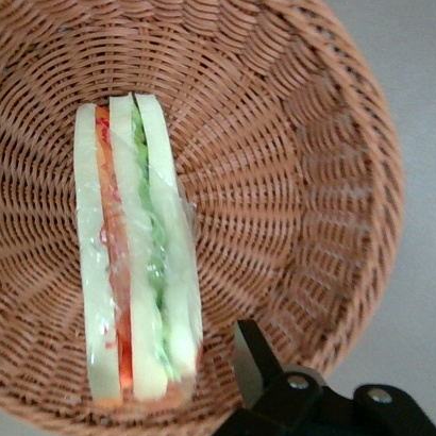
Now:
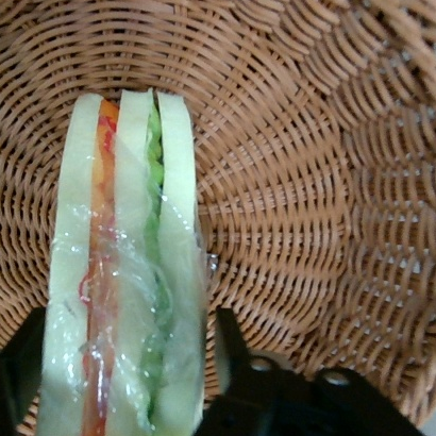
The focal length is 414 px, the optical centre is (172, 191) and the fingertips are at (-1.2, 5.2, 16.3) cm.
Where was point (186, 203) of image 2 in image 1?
[167, 169]
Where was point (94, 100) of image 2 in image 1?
[90, 108]
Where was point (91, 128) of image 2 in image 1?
[91, 127]
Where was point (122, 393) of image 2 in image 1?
[139, 298]
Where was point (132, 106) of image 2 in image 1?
[118, 107]
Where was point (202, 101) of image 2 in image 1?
[170, 95]
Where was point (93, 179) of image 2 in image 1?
[97, 162]
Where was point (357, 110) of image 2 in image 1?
[287, 83]
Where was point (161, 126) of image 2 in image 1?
[141, 118]
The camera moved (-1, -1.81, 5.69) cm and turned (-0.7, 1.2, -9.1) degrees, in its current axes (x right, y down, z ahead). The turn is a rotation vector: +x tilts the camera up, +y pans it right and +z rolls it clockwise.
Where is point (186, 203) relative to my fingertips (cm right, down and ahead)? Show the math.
Match in image 1: (167, 169)
Lens distortion: small
With the camera's turn undone = (167, 169) rotated by (0.7, -1.2, 9.1) degrees = (162, 163)
Parallax in y = 163 - 203 = -40 px
Pixels from centre = 163 - 191 = -28 px
Depth = (focal length * move down - pixels from centre * move ahead) / parallax = (414 * (-1.81) - (-28) * 5.69) / (-40) = (-749.34 - (-159.32)) / (-40) = -590.02 / (-40) = 14.8 cm
Right of the camera = (x - centre x) * depth / focal length = (186 - 172) * 14.8 / 414 = 0.5 cm
Down from the camera = (y - centre y) * depth / focal length = (203 - 191) * 14.8 / 414 = 0.4 cm
From the fingertips = (right, down, depth) - fingertips = (0.5, 0.4, 14.8) - (-1.2, 5.2, 16.3) = (1.7, -4.8, -1.5) cm
Would closing now pinch that exact spot? no
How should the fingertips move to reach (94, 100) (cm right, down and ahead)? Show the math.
Match in image 1: (90, 108)
Lens distortion: small
With the camera's turn undone = (90, 108) rotated by (0.7, -1.2, 9.1) degrees = (95, 90)
Parallax in y = 90 - 100 = -10 px
Pixels from centre = 90 - 191 = -101 px
Depth = (focal length * move down - pixels from centre * move ahead) / parallax = (414 * (-1.81) - (-101) * 5.69) / (-10) = (-749.34 - (-574.69)) / (-10) = -174.65 / (-10) = 17.5 cm
Right of the camera = (x - centre x) * depth / focal length = (94 - 172) * 17.5 / 414 = -3.3 cm
Down from the camera = (y - centre y) * depth / focal length = (100 - 191) * 17.5 / 414 = -3.8 cm
From the fingertips = (right, down, depth) - fingertips = (-3.3, -3.8, 17.5) - (-1.2, 5.2, 16.3) = (-2.1, -9.0, 1.2) cm
Would closing now pinch that exact spot? no
